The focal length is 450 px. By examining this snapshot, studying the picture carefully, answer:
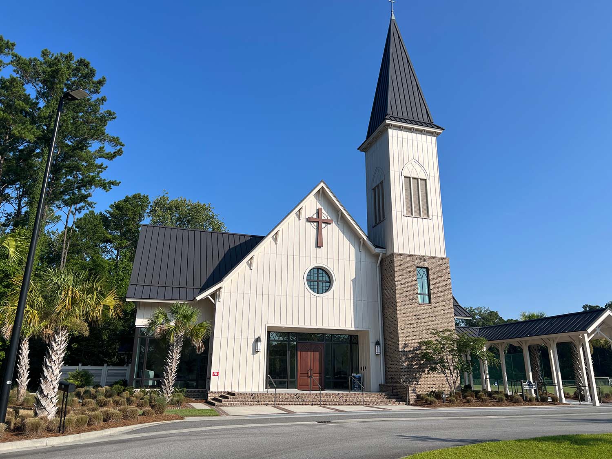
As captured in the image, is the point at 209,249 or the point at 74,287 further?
the point at 209,249

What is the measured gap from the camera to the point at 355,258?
75.3ft

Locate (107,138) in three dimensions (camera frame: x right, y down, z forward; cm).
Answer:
(-1672, -763, 3762)

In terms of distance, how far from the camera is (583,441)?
8758mm

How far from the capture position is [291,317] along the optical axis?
2112 centimetres

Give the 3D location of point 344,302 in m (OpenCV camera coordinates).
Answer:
(1.88, 3.61, 22.06)

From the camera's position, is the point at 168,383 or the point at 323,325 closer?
the point at 168,383

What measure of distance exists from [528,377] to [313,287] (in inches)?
483

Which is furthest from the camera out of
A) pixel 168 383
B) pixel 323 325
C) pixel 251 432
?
pixel 323 325

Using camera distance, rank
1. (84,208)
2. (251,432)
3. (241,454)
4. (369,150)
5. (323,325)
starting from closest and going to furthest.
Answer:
1. (241,454)
2. (251,432)
3. (323,325)
4. (369,150)
5. (84,208)

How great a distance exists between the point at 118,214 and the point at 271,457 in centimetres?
4290

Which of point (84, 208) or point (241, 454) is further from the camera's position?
point (84, 208)

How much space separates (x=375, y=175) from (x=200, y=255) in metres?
10.5

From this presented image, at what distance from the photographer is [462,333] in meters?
21.2

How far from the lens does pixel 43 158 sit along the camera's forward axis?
110 feet

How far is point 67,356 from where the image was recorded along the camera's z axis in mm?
30938

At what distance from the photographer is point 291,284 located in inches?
849

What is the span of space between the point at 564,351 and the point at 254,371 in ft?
153

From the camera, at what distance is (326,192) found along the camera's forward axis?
23.2 meters

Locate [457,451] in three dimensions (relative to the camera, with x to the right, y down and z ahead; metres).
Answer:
(2.70, 3.97, 7.98)

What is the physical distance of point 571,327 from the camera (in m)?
21.0

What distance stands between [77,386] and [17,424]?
33.5 ft

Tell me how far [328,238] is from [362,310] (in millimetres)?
3994
